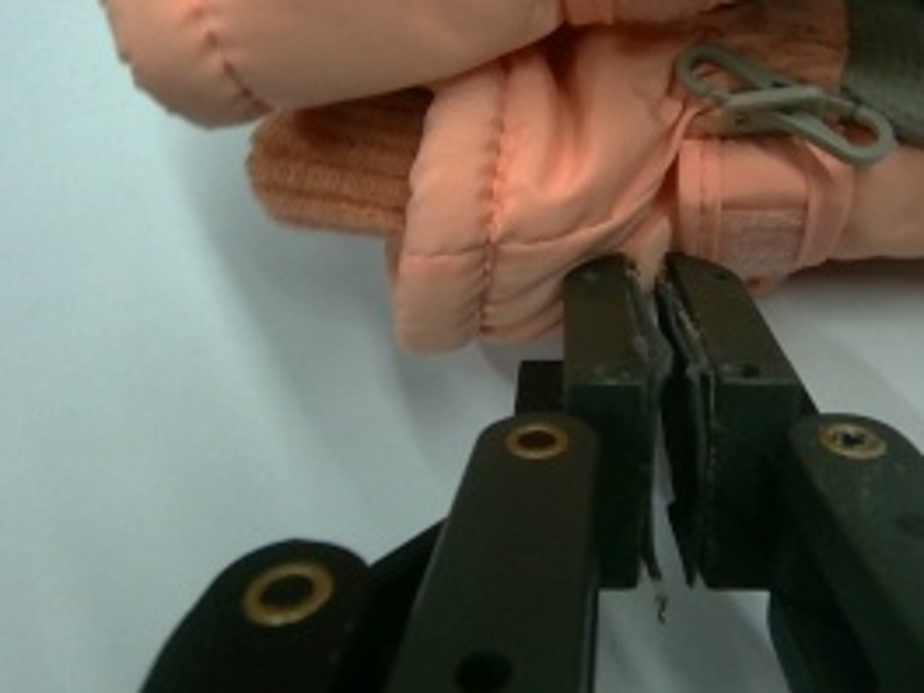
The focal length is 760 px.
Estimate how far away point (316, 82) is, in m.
0.083
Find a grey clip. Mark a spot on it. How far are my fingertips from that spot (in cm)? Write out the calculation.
Where the fingertips would meet: at (639, 320), depth ~ 11.2 cm
Grey clip: at (778, 106), depth ~ 9.7 cm
Ahead = object depth - fingertip depth = 9.7 - 11.2 = -1.5 cm
Right of the fingertips ~ 1.6 cm
Down from the fingertips ~ -2.8 cm
Total distance = sqrt(ahead**2 + right**2 + down**2) = sqrt((-1.5)**2 + 1.6**2 + (-2.8)**2) = 3.6 cm
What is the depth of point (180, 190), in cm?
16.4
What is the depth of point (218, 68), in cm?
8.0
